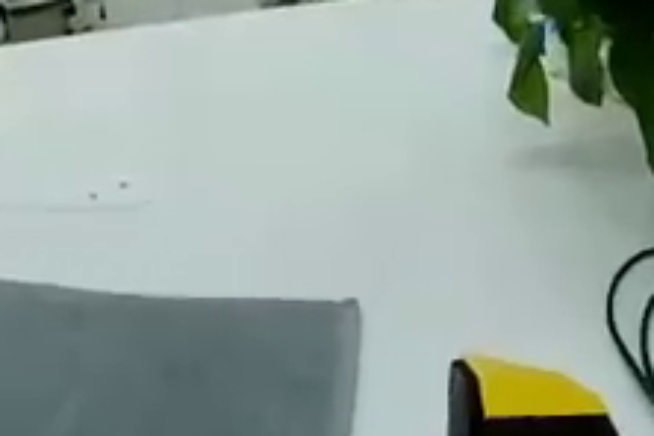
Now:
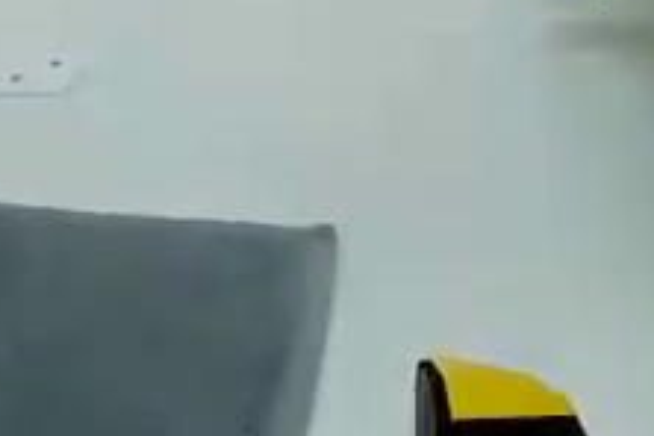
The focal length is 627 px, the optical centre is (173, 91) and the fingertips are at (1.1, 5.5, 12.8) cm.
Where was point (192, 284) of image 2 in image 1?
[262, 345]
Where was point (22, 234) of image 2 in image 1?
[112, 315]
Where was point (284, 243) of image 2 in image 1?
[322, 313]
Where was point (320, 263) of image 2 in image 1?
[349, 328]
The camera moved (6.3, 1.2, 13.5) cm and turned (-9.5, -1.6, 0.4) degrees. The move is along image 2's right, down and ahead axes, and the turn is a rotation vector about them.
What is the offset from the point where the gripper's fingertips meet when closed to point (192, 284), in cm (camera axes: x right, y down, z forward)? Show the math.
In image 1: (262, 345)
Lens distortion: too large to triangulate
Depth: about 26.6 cm
Right of the camera: about 0.9 cm
Down from the camera: about 8.5 cm
Offset = (right, down, depth) - fingertips = (0.9, 8.5, 26.6) - (1.1, 5.5, 12.8) = (-0.2, 3.0, 13.8) cm
Between the fingers? no
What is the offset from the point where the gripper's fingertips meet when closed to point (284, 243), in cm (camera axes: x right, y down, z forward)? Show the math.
In image 1: (322, 313)
Lens distortion: too large to triangulate
Depth: about 27.3 cm
Right of the camera: about 5.0 cm
Down from the camera: about 6.8 cm
Offset = (right, down, depth) - fingertips = (5.0, 6.8, 27.3) - (1.1, 5.5, 12.8) = (3.9, 1.3, 14.5) cm
Between the fingers? no
